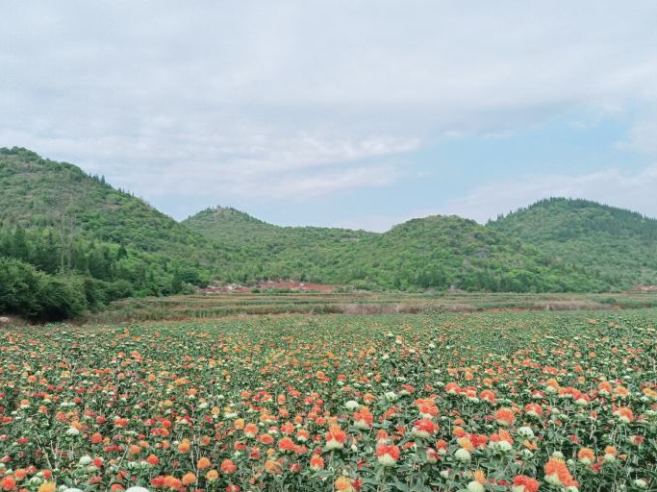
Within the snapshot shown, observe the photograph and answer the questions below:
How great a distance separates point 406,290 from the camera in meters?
77.9

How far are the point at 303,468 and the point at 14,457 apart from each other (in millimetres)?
3876

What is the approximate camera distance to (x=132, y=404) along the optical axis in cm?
642

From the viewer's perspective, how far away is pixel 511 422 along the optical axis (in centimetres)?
342

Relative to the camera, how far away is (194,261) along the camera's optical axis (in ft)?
249

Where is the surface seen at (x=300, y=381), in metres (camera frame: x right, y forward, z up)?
(-0.50, 7.62, -2.46)

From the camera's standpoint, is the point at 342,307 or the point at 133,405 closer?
the point at 133,405

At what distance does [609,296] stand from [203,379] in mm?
69151

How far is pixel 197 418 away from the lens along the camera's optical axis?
536cm

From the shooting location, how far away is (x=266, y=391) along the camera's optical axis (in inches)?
280

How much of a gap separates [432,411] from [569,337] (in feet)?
34.8

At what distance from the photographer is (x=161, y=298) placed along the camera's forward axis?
48.5 m

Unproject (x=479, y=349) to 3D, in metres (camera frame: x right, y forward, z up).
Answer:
(4.33, 11.88, -2.98)

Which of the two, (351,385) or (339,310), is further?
(339,310)

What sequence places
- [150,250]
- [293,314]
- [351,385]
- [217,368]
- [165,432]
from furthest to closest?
[150,250]
[293,314]
[217,368]
[351,385]
[165,432]

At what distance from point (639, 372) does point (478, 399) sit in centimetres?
391

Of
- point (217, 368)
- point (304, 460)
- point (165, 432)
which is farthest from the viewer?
point (217, 368)

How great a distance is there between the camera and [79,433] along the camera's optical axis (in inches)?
167

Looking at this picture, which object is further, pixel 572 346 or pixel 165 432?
pixel 572 346

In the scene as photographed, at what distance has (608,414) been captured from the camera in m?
3.87

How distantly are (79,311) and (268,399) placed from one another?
3119 centimetres

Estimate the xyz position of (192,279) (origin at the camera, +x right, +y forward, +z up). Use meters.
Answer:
(-20.90, 65.36, -5.21)

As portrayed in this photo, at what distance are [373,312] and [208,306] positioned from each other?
658 inches
